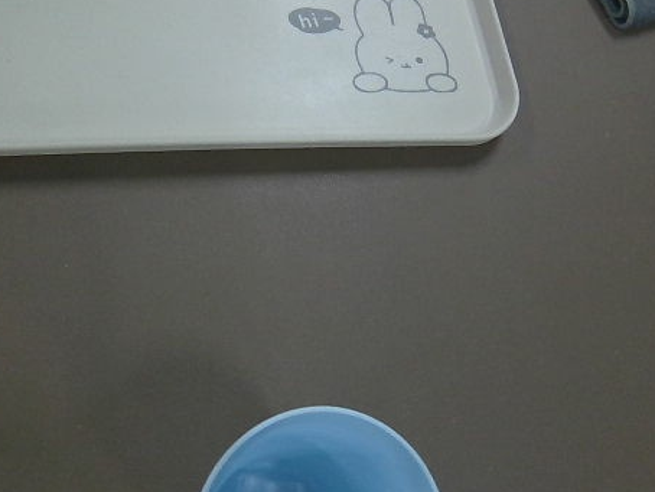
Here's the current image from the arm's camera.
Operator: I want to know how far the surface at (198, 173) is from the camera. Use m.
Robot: 0.309
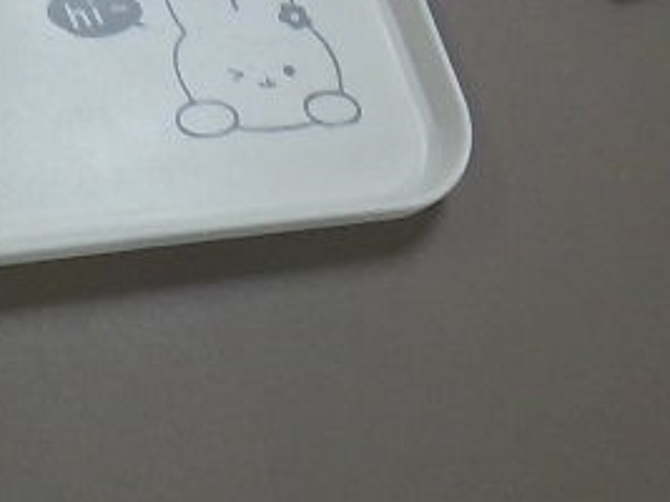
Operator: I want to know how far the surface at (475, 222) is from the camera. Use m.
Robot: 0.363
